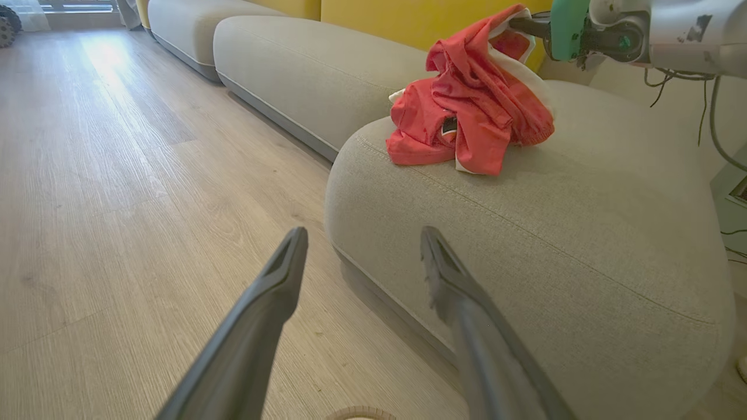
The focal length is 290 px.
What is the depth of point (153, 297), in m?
0.55
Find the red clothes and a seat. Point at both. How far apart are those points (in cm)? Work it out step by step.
Red clothes: at (466, 105), depth ≈ 36.1 cm
Seat: at (583, 221), depth ≈ 31.9 cm
Gap across the image ≈ 18.9 cm
Depth gap = 36.1 - 31.9 = 4.2 cm
Distance = sqrt(gap across the image^2 + depth gap^2) = sqrt(18.9^2 + 4.2^2) = 19.4 cm
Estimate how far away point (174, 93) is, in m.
1.39
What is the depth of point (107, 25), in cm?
241.7
